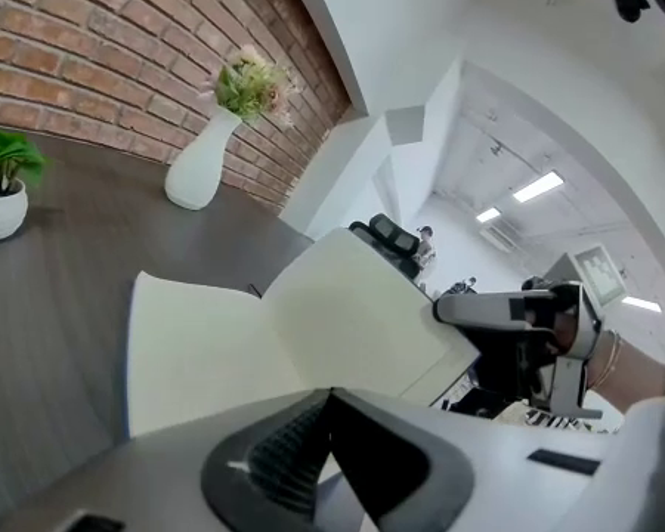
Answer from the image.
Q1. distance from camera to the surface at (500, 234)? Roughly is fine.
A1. Around 423 centimeters.

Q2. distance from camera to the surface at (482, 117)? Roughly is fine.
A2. Around 255 centimeters.

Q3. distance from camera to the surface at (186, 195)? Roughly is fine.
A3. Around 38 centimeters.

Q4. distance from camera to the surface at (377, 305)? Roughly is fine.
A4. Around 21 centimeters.

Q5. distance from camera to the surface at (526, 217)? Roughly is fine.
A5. Around 362 centimeters.

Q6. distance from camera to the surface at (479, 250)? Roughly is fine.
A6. Around 441 centimeters.

